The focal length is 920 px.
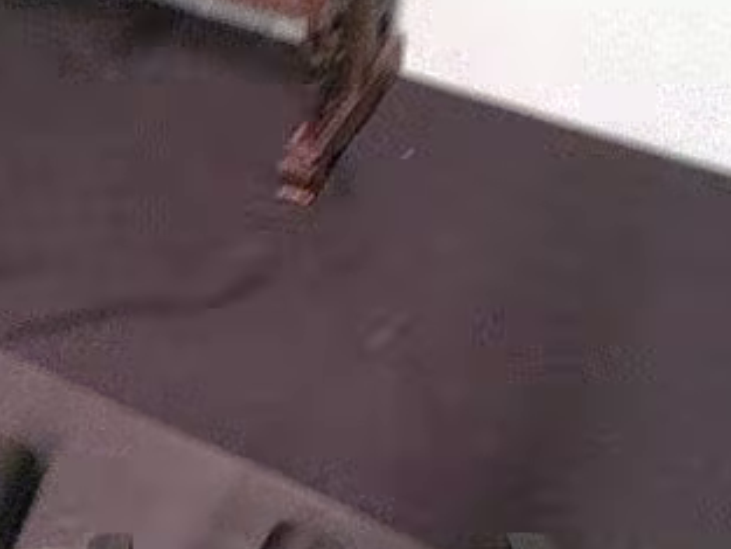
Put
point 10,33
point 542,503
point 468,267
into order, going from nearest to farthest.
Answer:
point 542,503
point 468,267
point 10,33

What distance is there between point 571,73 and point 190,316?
18.5cm

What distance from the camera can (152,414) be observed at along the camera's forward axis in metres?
0.278

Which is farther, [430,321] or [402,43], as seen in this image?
[402,43]

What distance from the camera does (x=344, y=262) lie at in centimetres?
32.9

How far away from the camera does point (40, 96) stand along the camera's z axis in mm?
383

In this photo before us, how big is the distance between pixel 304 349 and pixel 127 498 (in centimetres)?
7.6

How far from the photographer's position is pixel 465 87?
1.327ft

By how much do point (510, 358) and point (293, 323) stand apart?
2.82 inches

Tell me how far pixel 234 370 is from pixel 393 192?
104 mm

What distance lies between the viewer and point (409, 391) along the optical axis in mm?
292

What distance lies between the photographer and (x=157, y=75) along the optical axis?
39.9cm

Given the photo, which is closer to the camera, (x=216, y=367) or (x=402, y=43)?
(x=216, y=367)

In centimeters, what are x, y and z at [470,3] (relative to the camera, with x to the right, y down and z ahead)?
(4.2, -11.0, 37.6)

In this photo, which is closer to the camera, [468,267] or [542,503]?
[542,503]

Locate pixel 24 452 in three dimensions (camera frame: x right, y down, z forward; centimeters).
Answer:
(-9.4, 4.9, 24.6)

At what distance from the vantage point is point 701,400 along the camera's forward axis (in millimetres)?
300

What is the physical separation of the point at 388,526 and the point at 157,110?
0.683 ft

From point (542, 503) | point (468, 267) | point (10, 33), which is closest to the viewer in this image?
point (542, 503)

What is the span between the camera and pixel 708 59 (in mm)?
352

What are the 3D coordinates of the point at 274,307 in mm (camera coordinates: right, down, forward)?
(-31, 11, 311)

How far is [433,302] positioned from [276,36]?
0.173m

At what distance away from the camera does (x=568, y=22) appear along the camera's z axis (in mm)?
364
